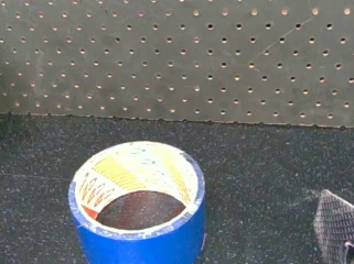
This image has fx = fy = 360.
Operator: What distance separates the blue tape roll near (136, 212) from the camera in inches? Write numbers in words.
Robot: eleven inches
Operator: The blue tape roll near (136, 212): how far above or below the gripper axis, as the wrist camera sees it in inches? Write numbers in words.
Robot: down: six inches
